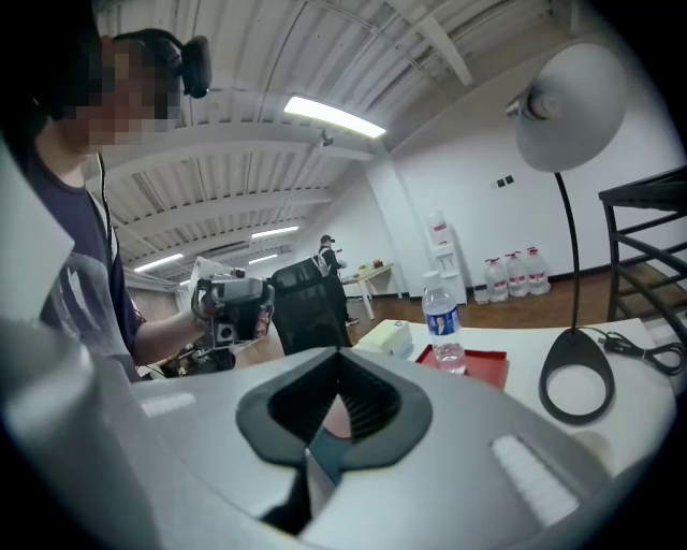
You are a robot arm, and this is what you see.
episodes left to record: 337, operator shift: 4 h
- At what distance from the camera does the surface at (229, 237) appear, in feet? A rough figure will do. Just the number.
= 12
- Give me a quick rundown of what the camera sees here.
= A wide fisheye view of a white-walled room with a ribbed ceiling and strip lights, with the gripper's grey body filling the bottom of the frame. A white table on the right holds a desk lamp, a plastic bottle, a red tray and a pale box. A person wearing a headset is on the left, and another person stands by a table in the background.
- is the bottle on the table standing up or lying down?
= standing upright
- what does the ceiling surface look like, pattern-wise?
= white with parallel ridges
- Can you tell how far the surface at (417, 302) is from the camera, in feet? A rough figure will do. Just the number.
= 9
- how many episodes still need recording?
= There are 337 episodes left to record.
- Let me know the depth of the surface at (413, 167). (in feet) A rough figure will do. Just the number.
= 7
